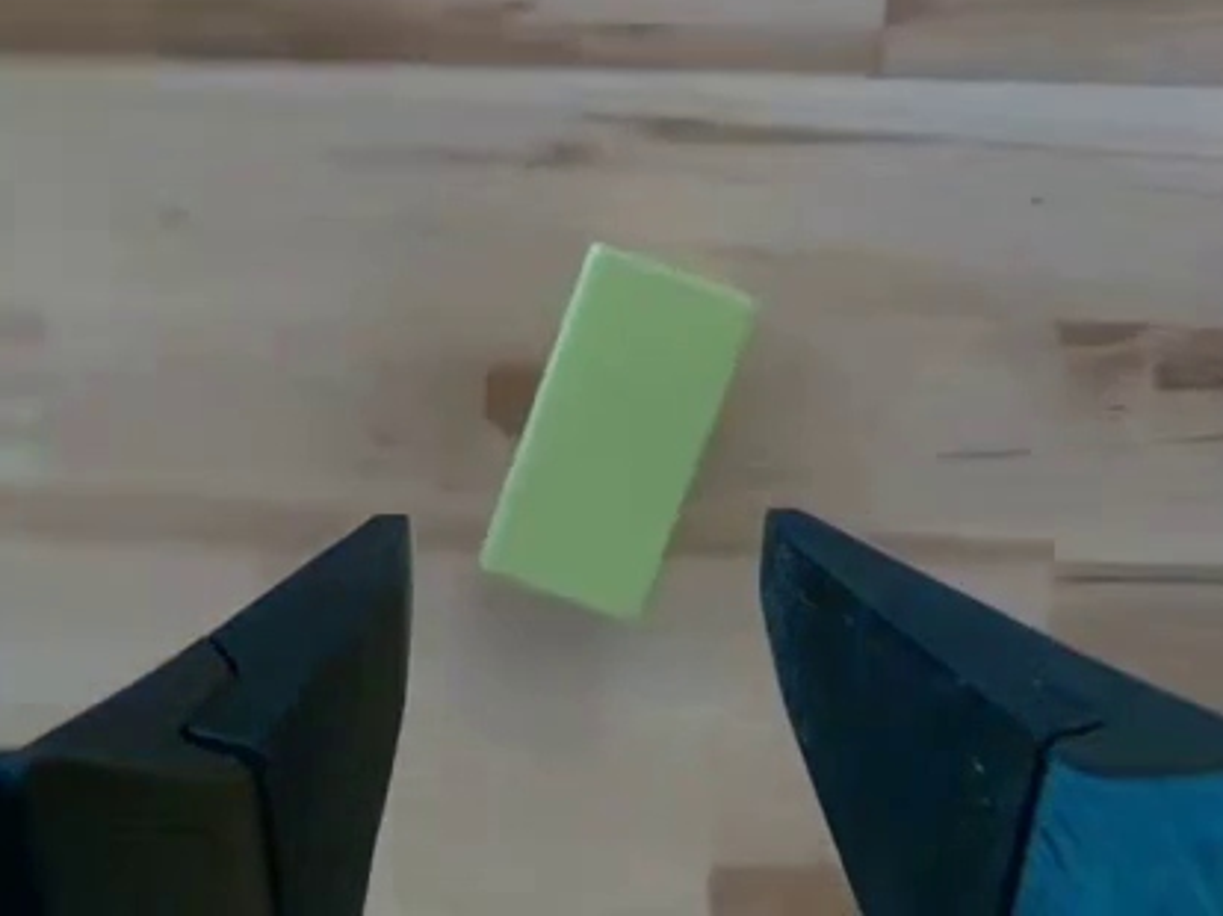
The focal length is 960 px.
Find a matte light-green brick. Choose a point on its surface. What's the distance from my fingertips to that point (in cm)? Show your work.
Where the fingertips would meet: pixel (597, 550), depth ≈ 10.9 cm
Matte light-green brick: pixel (618, 432), depth ≈ 16.6 cm
Forward = object depth − fingertip depth = 16.6 − 10.9 = 5.7 cm
Right of the fingertips ≈ 0.9 cm
Down from the fingertips ≈ -1.1 cm
Total distance = √(forward² + right² + down²) = √(5.7² + 0.9² + (-1.1)²) = 5.9 cm
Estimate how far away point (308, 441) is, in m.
0.20
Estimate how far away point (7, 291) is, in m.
0.20
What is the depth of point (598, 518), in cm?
16.9
